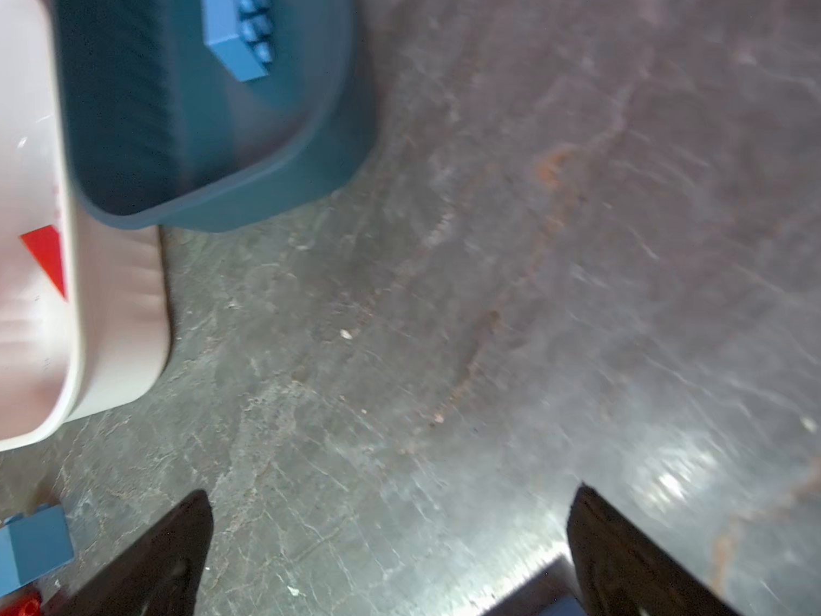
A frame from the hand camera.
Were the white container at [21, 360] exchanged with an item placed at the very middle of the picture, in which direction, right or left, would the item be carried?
Left.
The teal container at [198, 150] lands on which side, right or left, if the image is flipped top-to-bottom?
Left.
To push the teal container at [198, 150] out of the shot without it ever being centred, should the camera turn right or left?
Right.
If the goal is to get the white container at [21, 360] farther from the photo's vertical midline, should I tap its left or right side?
Right.
